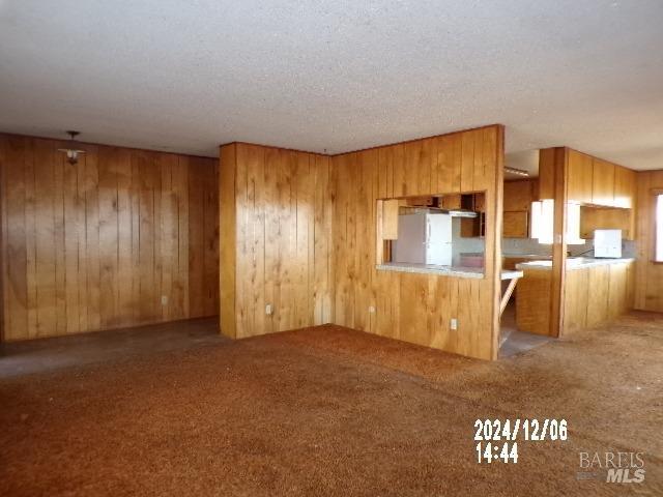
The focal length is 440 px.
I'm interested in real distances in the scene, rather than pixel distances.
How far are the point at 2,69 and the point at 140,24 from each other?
1.42 meters

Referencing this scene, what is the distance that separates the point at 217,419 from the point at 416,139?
3716 millimetres

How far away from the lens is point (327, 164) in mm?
6316

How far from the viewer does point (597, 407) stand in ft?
11.0

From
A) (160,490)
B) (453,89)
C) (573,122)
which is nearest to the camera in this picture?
(160,490)

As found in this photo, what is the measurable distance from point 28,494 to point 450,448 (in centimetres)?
230

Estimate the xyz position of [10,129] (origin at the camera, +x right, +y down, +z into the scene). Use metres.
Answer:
(-3.62, -1.34, 4.96)

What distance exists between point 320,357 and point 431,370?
3.79 ft

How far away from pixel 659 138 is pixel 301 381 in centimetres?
481

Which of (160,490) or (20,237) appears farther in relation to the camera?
(20,237)

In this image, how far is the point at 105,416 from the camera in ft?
10.3

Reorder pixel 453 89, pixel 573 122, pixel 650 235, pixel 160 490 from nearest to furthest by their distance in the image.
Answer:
pixel 160 490, pixel 453 89, pixel 573 122, pixel 650 235

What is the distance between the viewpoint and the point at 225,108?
12.9ft

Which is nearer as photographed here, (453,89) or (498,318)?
(453,89)

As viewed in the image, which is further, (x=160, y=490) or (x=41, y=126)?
(x=41, y=126)

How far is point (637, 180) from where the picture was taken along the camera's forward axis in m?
7.70

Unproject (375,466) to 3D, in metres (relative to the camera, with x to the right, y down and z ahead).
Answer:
(0.25, 1.24, 2.49)

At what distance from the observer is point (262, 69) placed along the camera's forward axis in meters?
2.98

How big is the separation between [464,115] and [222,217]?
3.16m

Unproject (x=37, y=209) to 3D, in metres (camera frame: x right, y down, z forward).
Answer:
(-3.59, -0.47, 5.38)

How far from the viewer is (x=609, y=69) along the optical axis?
292 cm

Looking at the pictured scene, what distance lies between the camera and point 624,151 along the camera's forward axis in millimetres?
5848

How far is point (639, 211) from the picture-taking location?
25.3ft
